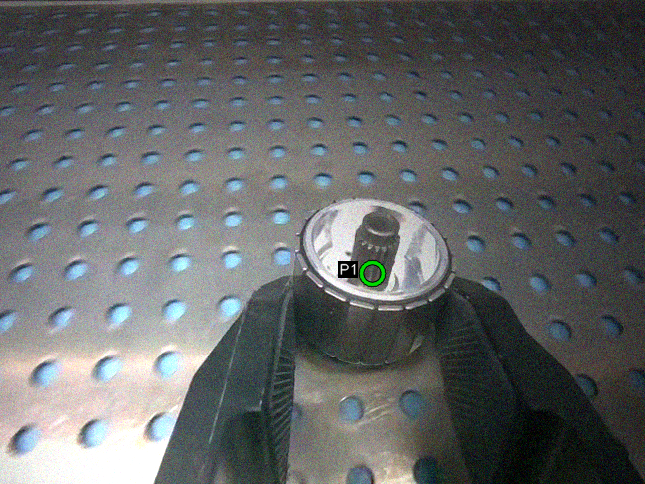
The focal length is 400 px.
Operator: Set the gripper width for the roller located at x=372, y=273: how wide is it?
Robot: Around 3.4 centimetres across.
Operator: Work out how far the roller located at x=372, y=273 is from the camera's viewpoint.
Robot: That's 8.5 centimetres.
